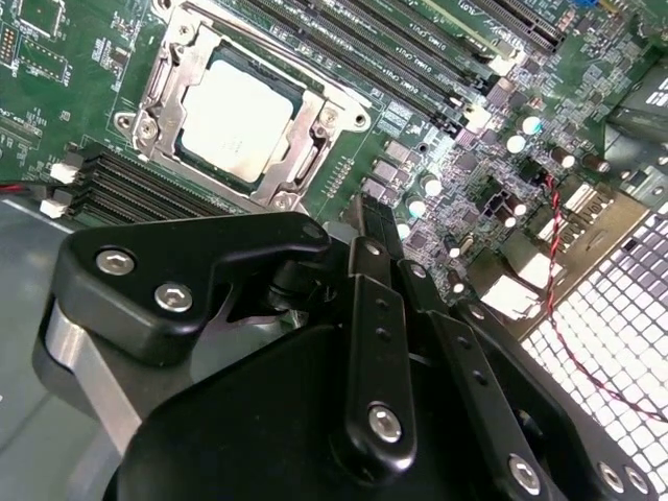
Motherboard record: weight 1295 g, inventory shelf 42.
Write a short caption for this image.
A black gripper reaches over a computer motherboard.
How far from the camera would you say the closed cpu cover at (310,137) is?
The closed cpu cover at (310,137) sits about 7.3 inches away.
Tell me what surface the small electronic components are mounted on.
They are mounted on a green printed circuit board.
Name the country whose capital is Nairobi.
Nairobi is the capital of Kenya.
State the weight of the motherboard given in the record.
The record gives the motherboard's weight as 1295 g.
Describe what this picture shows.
A black robotic gripper with silver screws is held over a green computer motherboard that has a processor in its socket, black memory slots and a twisted red wire at the right.
